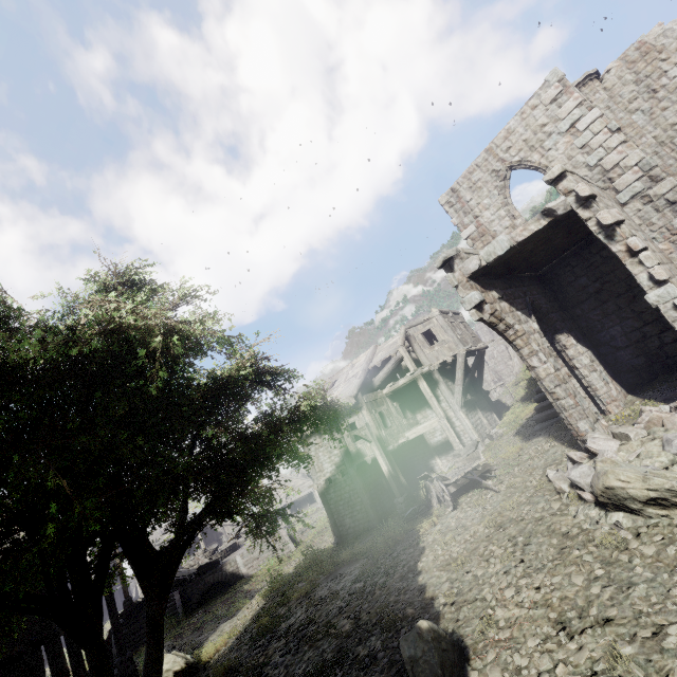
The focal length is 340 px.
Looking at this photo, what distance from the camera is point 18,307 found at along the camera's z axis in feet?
19.4

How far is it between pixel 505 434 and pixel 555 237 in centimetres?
1158

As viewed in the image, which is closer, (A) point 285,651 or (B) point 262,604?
(A) point 285,651

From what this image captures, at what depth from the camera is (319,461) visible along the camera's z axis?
63.6 feet

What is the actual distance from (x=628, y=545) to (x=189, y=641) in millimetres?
20284

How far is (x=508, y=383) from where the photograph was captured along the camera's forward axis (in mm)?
37750

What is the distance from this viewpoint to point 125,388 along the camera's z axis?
6.08 metres

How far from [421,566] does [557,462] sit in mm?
5009

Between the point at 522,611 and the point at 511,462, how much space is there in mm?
8225

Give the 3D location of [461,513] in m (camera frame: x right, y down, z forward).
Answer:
(4.00, 5.68, 10.98)

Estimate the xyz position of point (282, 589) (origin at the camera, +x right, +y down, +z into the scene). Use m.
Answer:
(-2.53, 11.46, 15.45)

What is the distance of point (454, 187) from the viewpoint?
15.6m

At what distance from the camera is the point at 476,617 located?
600 centimetres

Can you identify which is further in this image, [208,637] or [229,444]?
[208,637]

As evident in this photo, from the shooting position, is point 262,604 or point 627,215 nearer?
point 627,215

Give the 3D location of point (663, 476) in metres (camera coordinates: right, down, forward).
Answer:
(5.08, 2.16, 5.29)

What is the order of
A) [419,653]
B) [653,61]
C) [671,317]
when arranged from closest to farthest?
[419,653], [671,317], [653,61]

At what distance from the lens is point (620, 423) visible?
32.2 feet

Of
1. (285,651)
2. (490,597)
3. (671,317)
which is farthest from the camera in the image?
(285,651)

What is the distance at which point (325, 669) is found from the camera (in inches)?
283

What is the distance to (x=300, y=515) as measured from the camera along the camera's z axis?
4650cm

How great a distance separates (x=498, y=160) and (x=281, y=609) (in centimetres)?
1969

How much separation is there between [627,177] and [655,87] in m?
2.73
